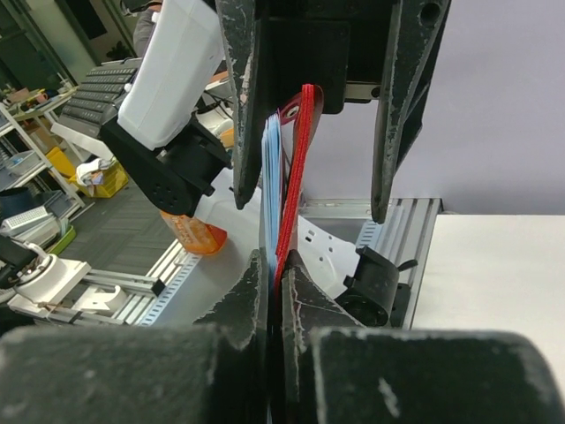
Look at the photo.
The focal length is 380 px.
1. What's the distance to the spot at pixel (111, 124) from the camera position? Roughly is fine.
39 centimetres
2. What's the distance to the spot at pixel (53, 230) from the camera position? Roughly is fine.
298 centimetres
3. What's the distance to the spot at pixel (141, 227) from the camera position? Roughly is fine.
276 centimetres
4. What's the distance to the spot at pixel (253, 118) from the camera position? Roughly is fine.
16 centimetres
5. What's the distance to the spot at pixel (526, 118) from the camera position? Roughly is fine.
56 centimetres
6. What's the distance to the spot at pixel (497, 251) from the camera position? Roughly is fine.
58 centimetres
